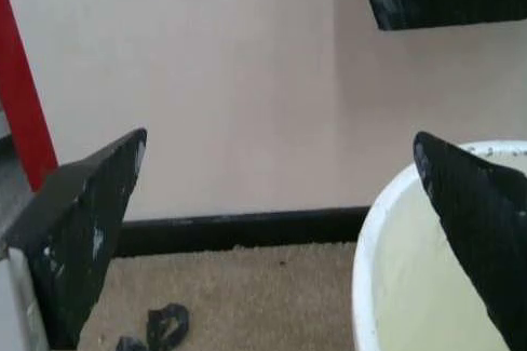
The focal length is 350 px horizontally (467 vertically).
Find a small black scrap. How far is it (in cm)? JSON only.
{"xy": [169, 323], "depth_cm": 48.8}
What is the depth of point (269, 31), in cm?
44.4
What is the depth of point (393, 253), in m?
0.198
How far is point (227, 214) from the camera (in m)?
0.556
